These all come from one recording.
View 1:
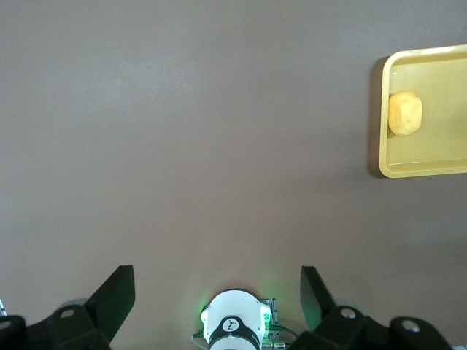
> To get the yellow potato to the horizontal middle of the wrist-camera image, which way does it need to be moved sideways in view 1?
left
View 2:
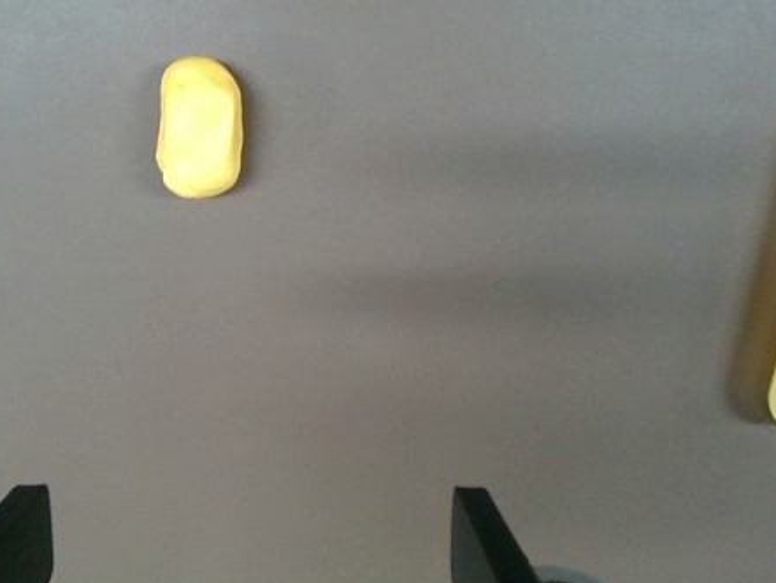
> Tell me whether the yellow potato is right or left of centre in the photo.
left
